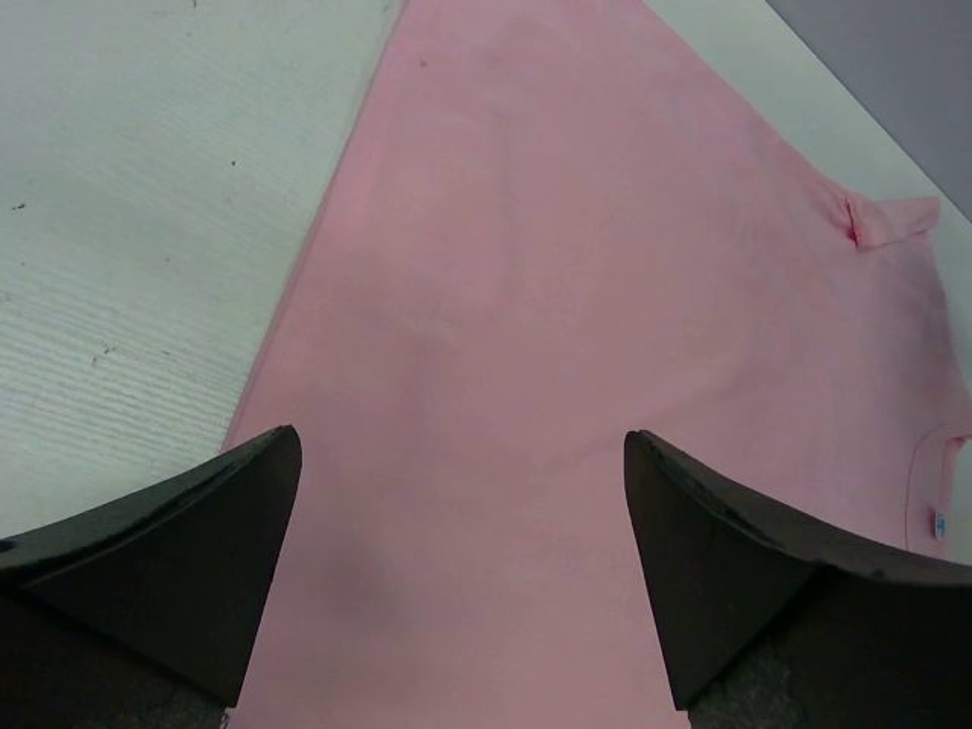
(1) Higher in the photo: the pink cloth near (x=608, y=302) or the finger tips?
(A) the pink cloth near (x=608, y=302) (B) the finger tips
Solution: A
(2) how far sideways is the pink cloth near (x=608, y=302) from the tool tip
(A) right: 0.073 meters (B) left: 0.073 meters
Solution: A
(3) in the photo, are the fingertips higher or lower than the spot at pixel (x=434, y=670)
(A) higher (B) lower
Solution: A
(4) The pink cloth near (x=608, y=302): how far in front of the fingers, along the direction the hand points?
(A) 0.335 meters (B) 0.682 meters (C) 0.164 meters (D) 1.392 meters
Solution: C
